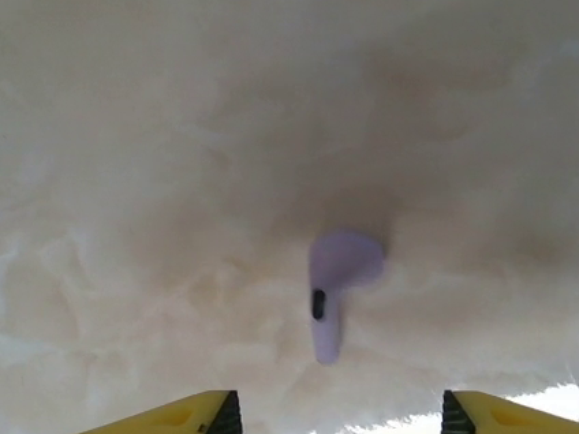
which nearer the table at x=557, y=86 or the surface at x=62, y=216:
the table at x=557, y=86
